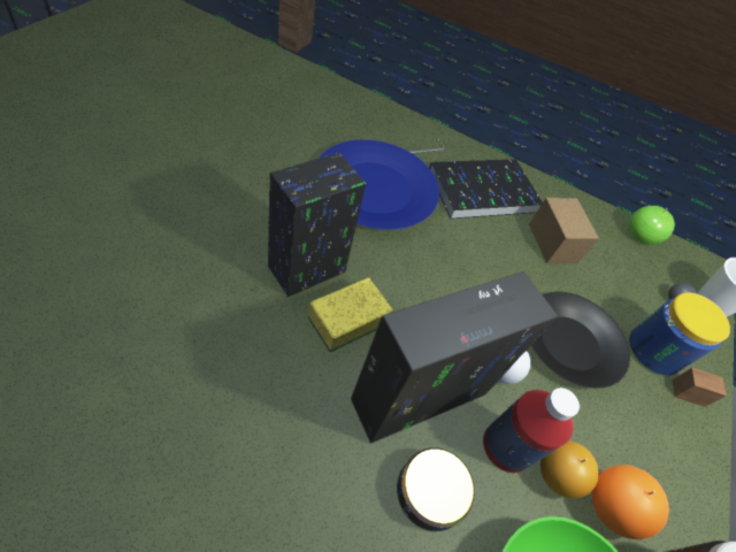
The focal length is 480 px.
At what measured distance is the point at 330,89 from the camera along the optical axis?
102.5 cm

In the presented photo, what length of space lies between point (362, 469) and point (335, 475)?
0.03 m

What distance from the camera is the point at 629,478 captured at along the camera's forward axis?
0.55 metres

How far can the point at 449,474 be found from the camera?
55.3cm

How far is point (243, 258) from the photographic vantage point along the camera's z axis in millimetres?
724

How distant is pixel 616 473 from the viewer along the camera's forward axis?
0.56 m

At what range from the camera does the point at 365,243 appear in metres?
0.79

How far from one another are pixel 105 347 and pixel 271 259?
0.785 ft

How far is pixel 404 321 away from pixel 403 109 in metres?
0.69

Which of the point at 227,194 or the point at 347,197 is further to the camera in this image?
the point at 227,194

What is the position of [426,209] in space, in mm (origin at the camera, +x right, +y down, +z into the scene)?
(100, -114, 835)

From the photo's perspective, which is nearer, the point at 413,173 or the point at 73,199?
the point at 73,199

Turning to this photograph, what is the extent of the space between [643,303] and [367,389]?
1.779 ft

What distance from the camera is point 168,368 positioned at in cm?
60.3

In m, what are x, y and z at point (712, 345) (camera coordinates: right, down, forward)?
(0.474, 0.096, 0.665)

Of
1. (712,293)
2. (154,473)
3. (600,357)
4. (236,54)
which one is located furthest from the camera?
(236,54)

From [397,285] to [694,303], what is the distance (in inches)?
16.60

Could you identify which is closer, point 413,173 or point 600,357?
point 600,357

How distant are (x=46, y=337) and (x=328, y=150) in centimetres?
52.7

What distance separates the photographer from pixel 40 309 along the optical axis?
619 millimetres

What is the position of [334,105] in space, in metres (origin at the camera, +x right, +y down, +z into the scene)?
(-0.070, -0.351, 0.993)

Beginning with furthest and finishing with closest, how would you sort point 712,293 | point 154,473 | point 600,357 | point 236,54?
point 236,54 → point 712,293 → point 600,357 → point 154,473

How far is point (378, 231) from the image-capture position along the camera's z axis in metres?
0.81
